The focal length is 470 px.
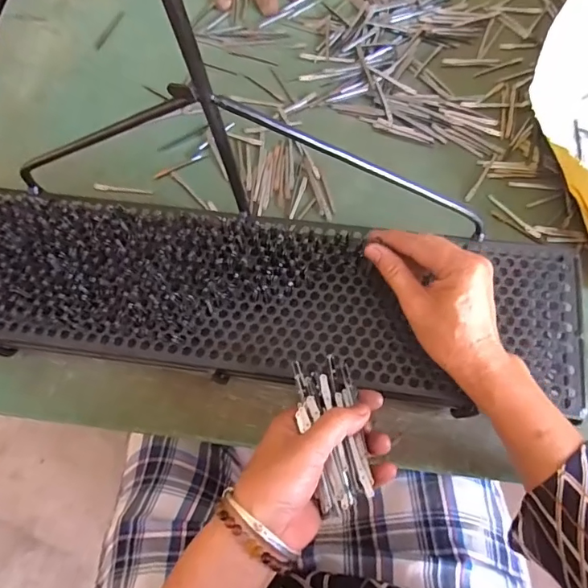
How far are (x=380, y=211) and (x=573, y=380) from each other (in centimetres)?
23.7

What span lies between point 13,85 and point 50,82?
1.74 inches

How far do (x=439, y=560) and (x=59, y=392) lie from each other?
380 mm

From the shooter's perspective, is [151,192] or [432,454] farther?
[151,192]

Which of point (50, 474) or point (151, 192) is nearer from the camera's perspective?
point (151, 192)

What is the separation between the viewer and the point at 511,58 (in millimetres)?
552

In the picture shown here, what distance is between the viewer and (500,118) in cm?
52.6

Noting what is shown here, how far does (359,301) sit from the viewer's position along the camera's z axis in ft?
1.32

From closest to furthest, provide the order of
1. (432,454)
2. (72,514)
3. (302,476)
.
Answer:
1. (302,476)
2. (432,454)
3. (72,514)

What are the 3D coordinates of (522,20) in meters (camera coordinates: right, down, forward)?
(0.287, -0.344, 0.561)

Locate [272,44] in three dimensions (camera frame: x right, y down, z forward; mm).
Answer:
(-28, -318, 584)

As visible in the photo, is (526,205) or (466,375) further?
(526,205)

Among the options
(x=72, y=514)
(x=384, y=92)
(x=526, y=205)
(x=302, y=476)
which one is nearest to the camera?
(x=302, y=476)

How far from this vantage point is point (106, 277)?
0.42 m

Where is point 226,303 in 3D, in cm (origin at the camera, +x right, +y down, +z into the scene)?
(-5.8, 0.8, 41.3)

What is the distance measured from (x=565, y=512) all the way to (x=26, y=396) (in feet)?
1.53

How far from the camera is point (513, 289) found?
40.3 centimetres

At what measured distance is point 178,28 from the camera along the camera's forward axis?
0.785 feet

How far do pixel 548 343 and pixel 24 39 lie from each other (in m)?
0.69

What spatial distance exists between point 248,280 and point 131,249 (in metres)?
0.11

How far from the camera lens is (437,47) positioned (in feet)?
1.84

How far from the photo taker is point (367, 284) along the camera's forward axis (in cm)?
40.8

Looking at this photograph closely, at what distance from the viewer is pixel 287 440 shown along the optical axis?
0.33 m
